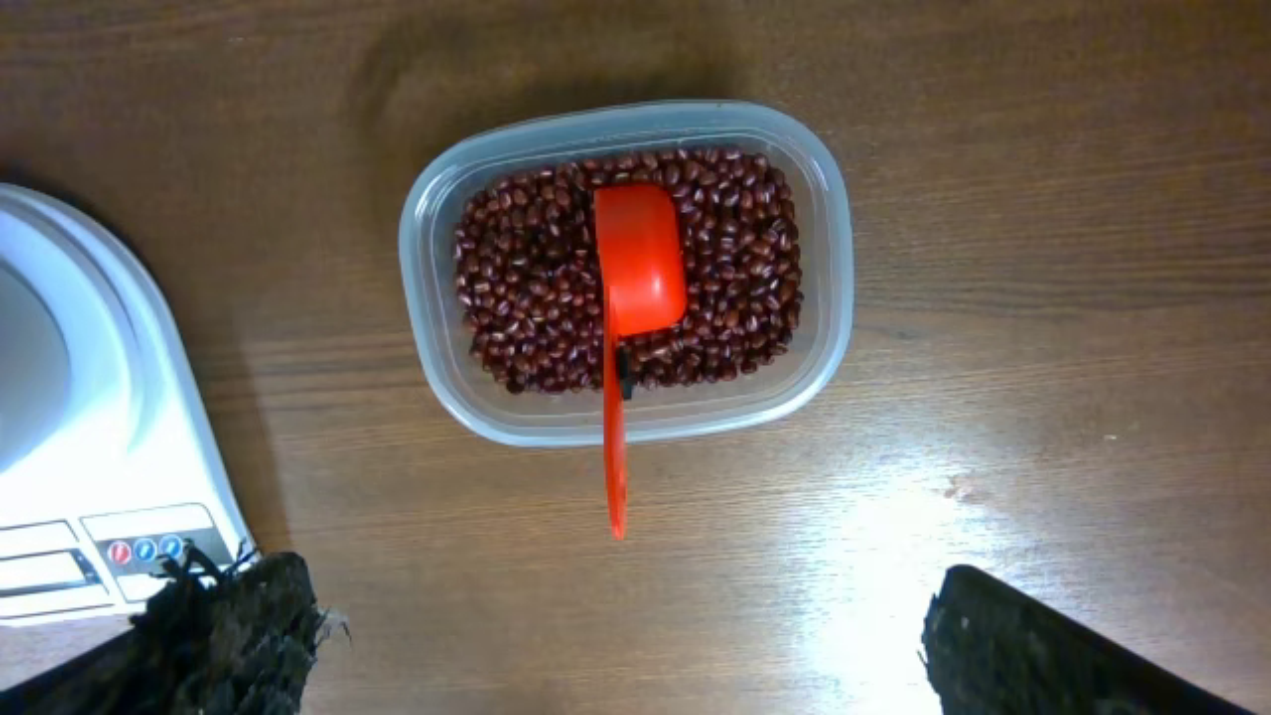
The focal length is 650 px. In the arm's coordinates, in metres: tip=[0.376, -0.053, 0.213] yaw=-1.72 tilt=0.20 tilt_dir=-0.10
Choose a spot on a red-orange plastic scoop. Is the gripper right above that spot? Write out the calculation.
Red-orange plastic scoop: pixel (638, 231)
Spot straight below the gripper: (636, 350)
Offset right in the image ≈ 0.001 m
Offset up in the image ≈ 0.048 m
Image right, in the arm's axes = (cos(yaw), sin(yaw)) = (cos(-1.72), sin(-1.72)) = (-0.149, -0.989)
Image up, in the arm's axes = (-sin(yaw), cos(yaw)) = (0.989, -0.149)
Move = offset right × image right + offset up × image up = 0.001 × (-0.149, -0.989) + 0.048 × (0.989, -0.149) = (0.047, -0.008) m
Goal = tip + move = (0.376, -0.053) + (0.047, -0.008) = (0.423, -0.061) m
Length of the move = √(0.047² + (-0.008)²) = 0.048 m
Lined up (within 0.02 m)? 0.048 ≥ 0.02, so no
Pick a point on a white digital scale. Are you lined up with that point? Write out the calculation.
White digital scale: pixel (116, 495)
Spot straight below the gripper: (636, 350)
Offset right in the image ≈ -0.257 m
Offset up in the image ≈ -0.083 m
Image right, in the arm's axes = (cos(yaw), sin(yaw)) = (cos(-1.72), sin(-1.72)) = (-0.149, -0.989)
Image up, in the arm's axes = (-sin(yaw), cos(yaw)) = (0.989, -0.149)
Move = offset right × image right + offset up × image up = -0.257 × (-0.149, -0.989) + (-0.083) × (0.989, -0.149) = (-0.044, 0.267) m
Goal = tip + move = (0.376, -0.053) + (-0.044, 0.267) = (0.332, 0.214) m
Length of the move = √((-0.044)² + 0.267²) = 0.271 m
Lined up (within 0.02 m)? 0.271 ≥ 0.02, so no
